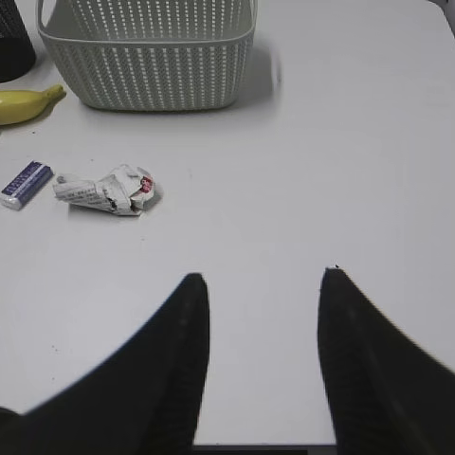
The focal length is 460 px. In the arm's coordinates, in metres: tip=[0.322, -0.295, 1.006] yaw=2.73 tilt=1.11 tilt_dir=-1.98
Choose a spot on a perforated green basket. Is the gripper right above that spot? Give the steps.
Perforated green basket: pixel (147, 48)
Where the gripper would land: below the image
Gap right in the image ≈ -0.102 m
Gap up in the image ≈ 0.326 m
Image right, in the arm's axes = (cos(yaw), sin(yaw)) = (cos(2.73), sin(2.73)) = (-0.916, 0.400)
Image up, in the arm's axes = (-sin(yaw), cos(yaw)) = (-0.400, -0.916)
Move = gap right * image right + gap up * image up = -0.102 * (-0.916, 0.400) + 0.326 * (-0.400, -0.916) = (-0.037, -0.339) m
Target = tip + move = (0.322, -0.295) + (-0.037, -0.339) = (0.285, -0.634) m
Distance to move = sqrt((-0.037)^2 + (-0.339)^2) = 0.341 m
Lined up (within 0.02 m)? 0.341 >= 0.02, so no
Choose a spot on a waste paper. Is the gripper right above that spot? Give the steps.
Waste paper: pixel (109, 190)
Where the gripper would land: below the image
Gap right in the image ≈ -0.131 m
Gap up in the image ≈ 0.213 m
Image right, in the arm's axes = (cos(yaw), sin(yaw)) = (cos(2.73), sin(2.73)) = (-0.916, 0.400)
Image up, in the arm's axes = (-sin(yaw), cos(yaw)) = (-0.400, -0.916)
Move = gap right * image right + gap up * image up = -0.131 * (-0.916, 0.400) + 0.213 * (-0.400, -0.916) = (0.035, -0.248) m
Target = tip + move = (0.322, -0.295) + (0.035, -0.248) = (0.357, -0.543) m
Distance to move = sqrt(0.035^2 + (-0.248)^2) = 0.250 m
Lined up (within 0.02 m)? 0.250 >= 0.02, so no
